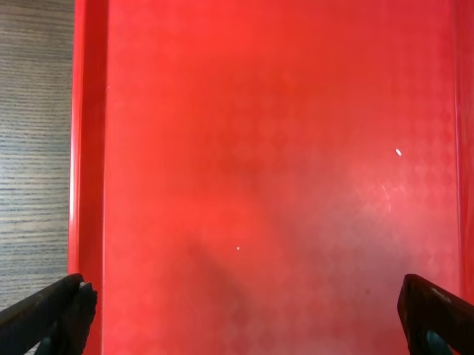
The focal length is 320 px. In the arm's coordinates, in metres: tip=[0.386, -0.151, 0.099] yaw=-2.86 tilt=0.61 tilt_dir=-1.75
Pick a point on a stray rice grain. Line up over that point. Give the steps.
Stray rice grain: pixel (399, 152)
Going straight down, the gripper lands at: (193, 246)
Error right in the image ≈ 0.155 m
Error up in the image ≈ 0.068 m
Image right, in the arm's axes = (cos(yaw), sin(yaw)) = (cos(-2.86), sin(-2.86)) = (-0.961, -0.278)
Image up, in the arm's axes = (-sin(yaw), cos(yaw)) = (0.278, -0.961)
Move = error right × image right + error up × image up = 0.155 × (-0.961, -0.278) + 0.068 × (0.278, -0.961) = (-0.130, -0.108) m
New position = tip + move = (0.386, -0.151) + (-0.130, -0.108) = (0.256, -0.259) m
Length of the move = √((-0.130)² + (-0.108)²) = 0.169 m
Lined up to begin with (within 0.02 m)? 0.169 ≥ 0.02, so no
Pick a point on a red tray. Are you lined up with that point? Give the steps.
Red tray: pixel (178, 118)
Going straight down, the gripper lands at: (193, 246)
Error right in the image ≈ -0.011 m
Error up in the image ≈ 0.078 m
Image right, in the arm's axes = (cos(yaw), sin(yaw)) = (cos(-2.86), sin(-2.86)) = (-0.961, -0.278)
Image up, in the arm's axes = (-sin(yaw), cos(yaw)) = (0.278, -0.961)
Move = error right × image right + error up × image up = -0.011 × (-0.961, -0.278) + 0.078 × (0.278, -0.961) = (0.032, -0.072) m
New position = tip + move = (0.386, -0.151) + (0.032, -0.072) = (0.418, -0.223) m
Length of the move = √(0.032² + (-0.072)²) = 0.079 m
Lined up (within 0.02 m)? 0.079 ≥ 0.02, so no
